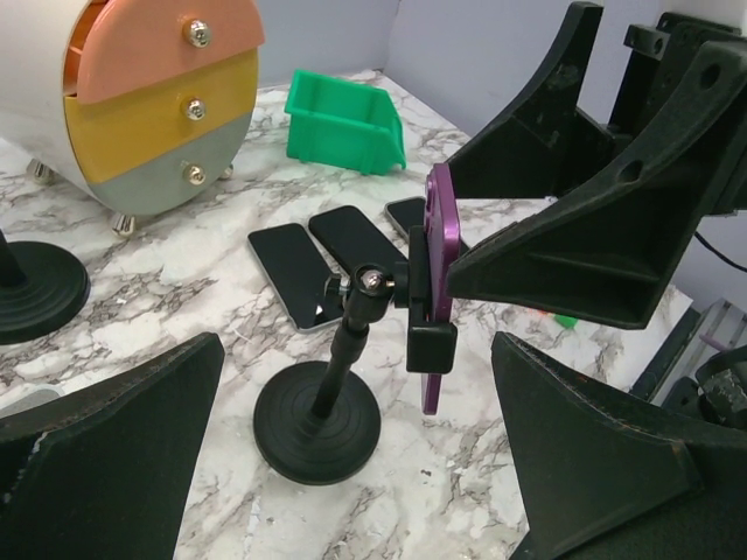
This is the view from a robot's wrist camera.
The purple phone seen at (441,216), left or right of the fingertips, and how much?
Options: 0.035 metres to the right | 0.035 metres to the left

0.035 metres to the right

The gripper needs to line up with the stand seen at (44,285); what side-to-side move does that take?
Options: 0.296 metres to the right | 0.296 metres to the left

0.296 metres to the left

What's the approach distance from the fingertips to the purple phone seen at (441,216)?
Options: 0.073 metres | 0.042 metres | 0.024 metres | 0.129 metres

0.073 metres

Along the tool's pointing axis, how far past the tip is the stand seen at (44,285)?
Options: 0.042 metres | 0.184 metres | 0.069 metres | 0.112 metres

0.184 metres

